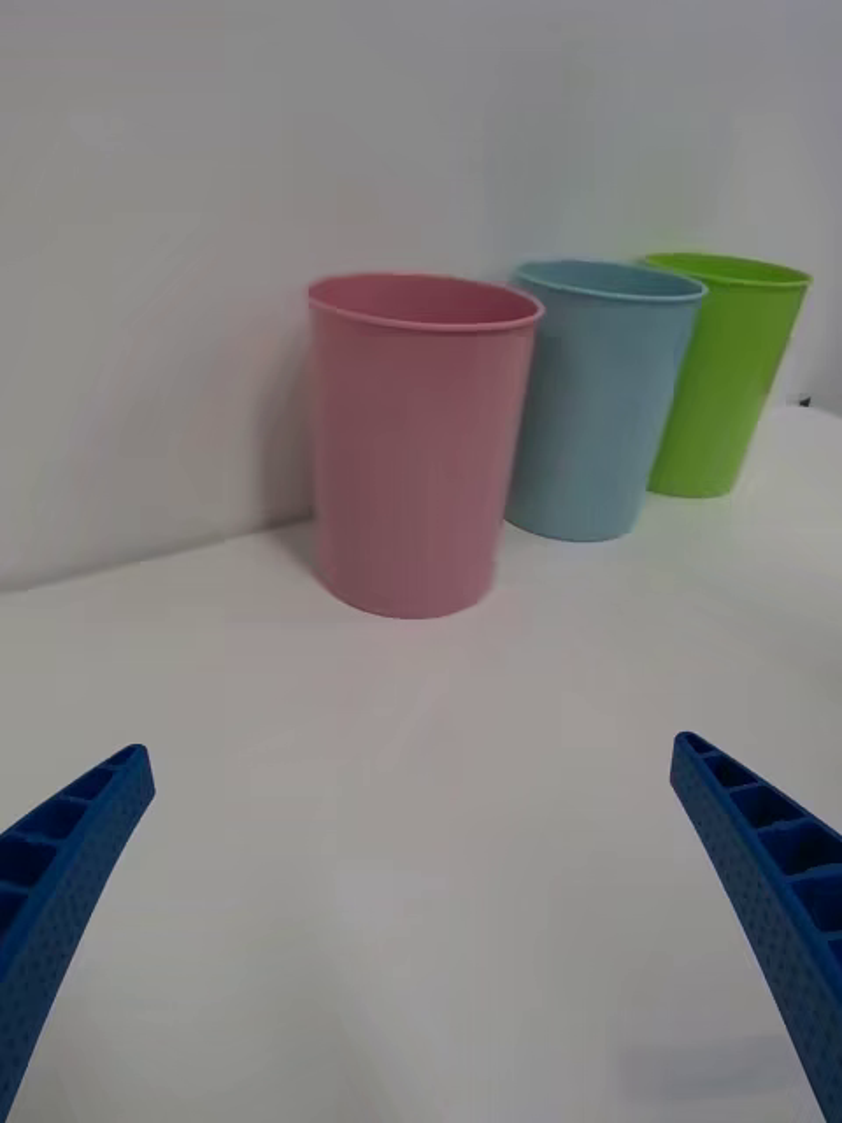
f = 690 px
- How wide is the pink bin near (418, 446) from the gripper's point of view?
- Around 0.146 m
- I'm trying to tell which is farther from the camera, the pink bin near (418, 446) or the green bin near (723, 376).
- The green bin
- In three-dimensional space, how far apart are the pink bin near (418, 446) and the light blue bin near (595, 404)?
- Around 0.198 m
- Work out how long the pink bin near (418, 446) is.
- Around 0.270 m
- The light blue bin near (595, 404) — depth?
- Around 0.576 m
